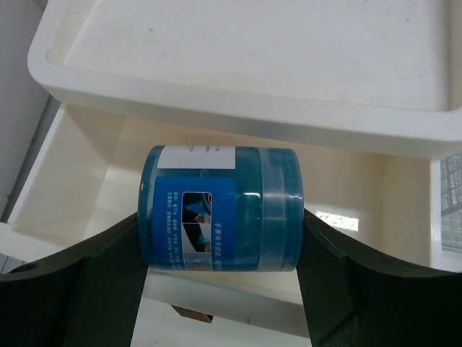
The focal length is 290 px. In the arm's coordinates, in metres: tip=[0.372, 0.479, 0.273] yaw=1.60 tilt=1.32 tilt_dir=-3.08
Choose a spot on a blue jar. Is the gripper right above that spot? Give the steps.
Blue jar: pixel (220, 209)
Going straight down, the gripper lands at: (222, 212)
Offset right in the image ≈ 0.006 m
Offset up in the image ≈ -0.011 m
Image right, in the arm's axes = (cos(yaw), sin(yaw)) = (cos(1.60), sin(1.60)) = (-0.029, 1.000)
Image up, in the arm's axes = (-sin(yaw), cos(yaw)) = (-1.000, -0.029)
Move = offset right × image right + offset up × image up = 0.006 × (-0.029, 1.000) + (-0.011) × (-1.000, -0.029) = (0.011, 0.006) m
Goal = tip + move = (0.372, 0.479) + (0.011, 0.006) = (0.383, 0.485) m
Length of the move = √(0.011² + 0.006²) = 0.013 m
Lined up (within 0.02 m)? 0.013 < 0.02, so yes
